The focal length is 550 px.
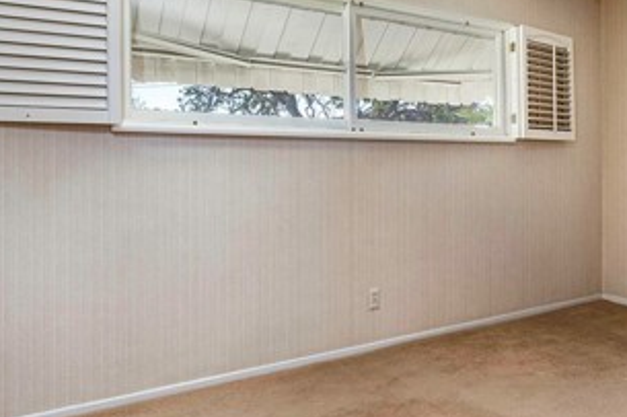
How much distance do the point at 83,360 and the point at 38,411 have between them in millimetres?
247

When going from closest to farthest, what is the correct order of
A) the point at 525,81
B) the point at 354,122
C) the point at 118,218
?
the point at 118,218
the point at 354,122
the point at 525,81

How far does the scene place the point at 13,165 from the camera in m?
2.43

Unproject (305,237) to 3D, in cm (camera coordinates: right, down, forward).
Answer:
(-3, 14, 306)

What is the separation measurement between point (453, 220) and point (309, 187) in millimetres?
1080

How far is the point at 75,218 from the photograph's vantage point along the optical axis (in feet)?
8.36

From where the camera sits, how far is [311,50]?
3.06m

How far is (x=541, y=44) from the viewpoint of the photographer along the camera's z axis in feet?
12.5

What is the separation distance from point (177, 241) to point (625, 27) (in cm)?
364

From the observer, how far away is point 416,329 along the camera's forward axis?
11.4ft

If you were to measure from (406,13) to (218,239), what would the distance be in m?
1.76

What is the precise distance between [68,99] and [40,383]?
1199 millimetres

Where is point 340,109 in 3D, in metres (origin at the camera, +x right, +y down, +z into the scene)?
(0.17, -0.57, 3.14)

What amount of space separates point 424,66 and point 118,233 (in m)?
2.05

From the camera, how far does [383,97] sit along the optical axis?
10.8ft

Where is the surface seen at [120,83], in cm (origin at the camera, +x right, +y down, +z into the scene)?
(-84, -57, 253)

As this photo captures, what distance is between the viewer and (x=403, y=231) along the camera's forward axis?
338 centimetres

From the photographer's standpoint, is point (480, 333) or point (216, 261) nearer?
point (216, 261)

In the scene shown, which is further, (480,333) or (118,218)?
(480,333)

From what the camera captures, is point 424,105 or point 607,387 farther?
point 424,105

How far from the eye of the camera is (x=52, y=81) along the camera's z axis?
242cm

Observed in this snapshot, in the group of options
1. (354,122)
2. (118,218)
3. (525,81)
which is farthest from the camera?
(525,81)

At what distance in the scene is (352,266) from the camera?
3208mm
